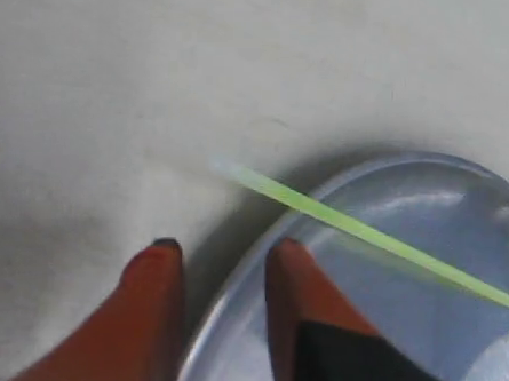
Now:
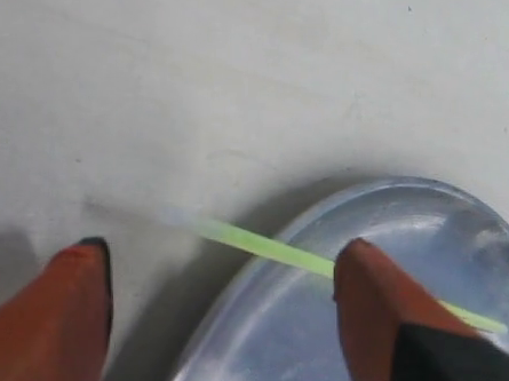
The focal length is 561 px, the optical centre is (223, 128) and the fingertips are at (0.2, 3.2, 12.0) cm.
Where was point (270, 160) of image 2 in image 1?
[307, 129]
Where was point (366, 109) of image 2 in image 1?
[401, 88]
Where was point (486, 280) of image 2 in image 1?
[507, 254]
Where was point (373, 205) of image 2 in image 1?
[400, 176]
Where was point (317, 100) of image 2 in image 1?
[353, 77]
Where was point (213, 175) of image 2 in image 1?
[255, 139]
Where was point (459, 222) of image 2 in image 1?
[481, 197]
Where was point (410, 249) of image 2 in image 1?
[433, 218]
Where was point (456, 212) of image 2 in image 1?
[480, 188]
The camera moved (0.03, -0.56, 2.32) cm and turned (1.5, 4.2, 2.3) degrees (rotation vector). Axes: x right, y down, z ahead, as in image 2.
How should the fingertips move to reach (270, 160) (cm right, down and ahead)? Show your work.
Match in image 1: (307, 129)
Lens distortion: small
Corrected for the turn = (307, 129) rotated by (-1.5, -4.2, -2.3) degrees = (266, 141)
Shift in y = 141 - 160 = -19 px
Pixels from centre = 141 - 128 = 13 px
Depth = (focal length * move down - pixels from centre * move ahead) / shift = (561 * (-0.56) - 13 * 2.32) / (-19) = (-314.16 - 30.16) / (-19) = -344.32 / (-19) = 18.1 cm
Right of the camera = (x - centre x) * depth / focal length = (270 - 223) * 18.1 / 561 = 1.5 cm
Down from the camera = (y - centre y) * depth / focal length = (160 - 128) * 18.1 / 561 = 1.0 cm
Offset = (right, down, depth) - fingertips = (1.5, 1.0, 18.1) - (0.2, 3.2, 12.0) = (1.3, -2.2, 6.1) cm
Between the fingers? no
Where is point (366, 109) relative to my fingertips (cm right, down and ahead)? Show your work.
Match in image 1: (401, 88)
Lens distortion: small, but the shift is too small to rely on once the turn is undone
Depth: about 21.5 cm
Right of the camera = (x - centre x) * depth / focal length = (366 - 223) * 21.5 / 561 = 5.5 cm
Down from the camera = (y - centre y) * depth / focal length = (109 - 128) * 21.5 / 561 = -0.7 cm
Offset = (right, down, depth) - fingertips = (5.5, -0.7, 21.5) - (0.2, 3.2, 12.0) = (5.3, -3.9, 9.5) cm
Between the fingers? no
